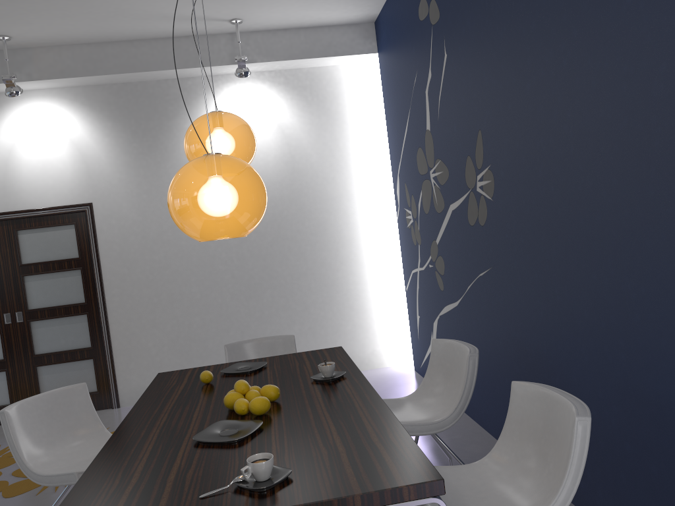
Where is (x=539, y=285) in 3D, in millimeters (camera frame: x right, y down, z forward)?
(1039, 168, 3005)

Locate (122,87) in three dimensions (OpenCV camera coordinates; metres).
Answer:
(-2.12, -1.63, 5.77)

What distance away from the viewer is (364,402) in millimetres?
2442

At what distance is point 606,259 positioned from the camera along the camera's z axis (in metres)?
2.39

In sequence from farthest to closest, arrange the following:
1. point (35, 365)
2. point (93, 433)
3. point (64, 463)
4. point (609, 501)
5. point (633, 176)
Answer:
point (35, 365) → point (93, 433) → point (64, 463) → point (609, 501) → point (633, 176)

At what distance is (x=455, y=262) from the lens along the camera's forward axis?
4257 mm

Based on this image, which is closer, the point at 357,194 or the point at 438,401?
the point at 438,401

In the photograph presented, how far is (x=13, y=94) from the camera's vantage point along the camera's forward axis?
5080 mm

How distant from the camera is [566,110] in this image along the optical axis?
2550 mm

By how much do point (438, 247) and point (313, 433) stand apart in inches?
108

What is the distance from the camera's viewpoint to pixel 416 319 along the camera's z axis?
5604 mm

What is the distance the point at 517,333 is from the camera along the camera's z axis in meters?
3.35

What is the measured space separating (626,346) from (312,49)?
435 centimetres

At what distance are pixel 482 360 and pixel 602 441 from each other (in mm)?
1373

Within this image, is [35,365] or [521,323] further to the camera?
[35,365]

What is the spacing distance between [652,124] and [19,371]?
5.83 metres

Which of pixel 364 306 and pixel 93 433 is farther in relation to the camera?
pixel 364 306

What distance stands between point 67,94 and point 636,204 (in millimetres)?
5331

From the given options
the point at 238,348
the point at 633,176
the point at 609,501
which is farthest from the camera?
the point at 238,348

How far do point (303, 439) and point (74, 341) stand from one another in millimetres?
4482

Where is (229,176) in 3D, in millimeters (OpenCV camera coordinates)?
(-368, -261, 1984)

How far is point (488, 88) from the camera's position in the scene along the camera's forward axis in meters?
3.32

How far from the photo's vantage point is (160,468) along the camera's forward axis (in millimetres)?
1971
